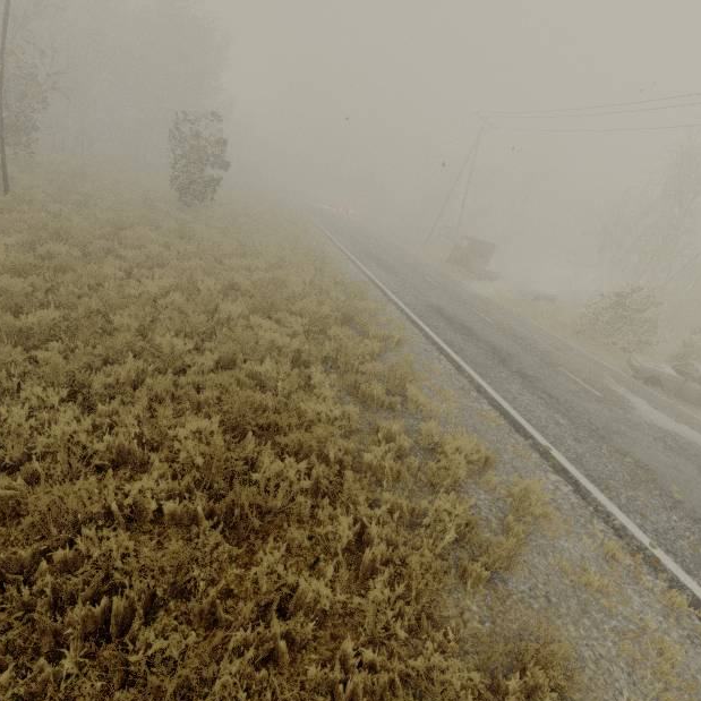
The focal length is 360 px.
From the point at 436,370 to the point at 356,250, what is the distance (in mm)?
14577

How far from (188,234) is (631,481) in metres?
14.9

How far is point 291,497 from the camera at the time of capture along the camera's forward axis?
15.0 feet

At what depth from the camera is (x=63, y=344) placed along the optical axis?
577cm

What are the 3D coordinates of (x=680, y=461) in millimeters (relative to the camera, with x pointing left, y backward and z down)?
(-6639, -7308, 2239)

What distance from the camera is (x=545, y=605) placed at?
3.92 m

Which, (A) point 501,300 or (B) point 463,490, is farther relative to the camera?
(A) point 501,300

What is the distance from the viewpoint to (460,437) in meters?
5.59

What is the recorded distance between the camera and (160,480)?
3.82 m

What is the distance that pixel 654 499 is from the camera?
5.92 metres

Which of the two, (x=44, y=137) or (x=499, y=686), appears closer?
(x=499, y=686)

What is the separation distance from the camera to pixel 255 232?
60.9 ft

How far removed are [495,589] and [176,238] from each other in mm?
13990

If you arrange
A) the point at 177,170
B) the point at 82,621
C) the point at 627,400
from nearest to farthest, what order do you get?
the point at 82,621
the point at 627,400
the point at 177,170

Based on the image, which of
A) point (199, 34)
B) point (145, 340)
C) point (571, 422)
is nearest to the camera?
point (145, 340)

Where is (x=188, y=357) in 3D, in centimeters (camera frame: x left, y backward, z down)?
(283, -632, 12)

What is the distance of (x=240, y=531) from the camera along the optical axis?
12.5 ft

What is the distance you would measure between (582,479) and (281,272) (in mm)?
9973

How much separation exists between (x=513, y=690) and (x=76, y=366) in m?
6.16

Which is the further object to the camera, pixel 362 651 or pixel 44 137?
pixel 44 137
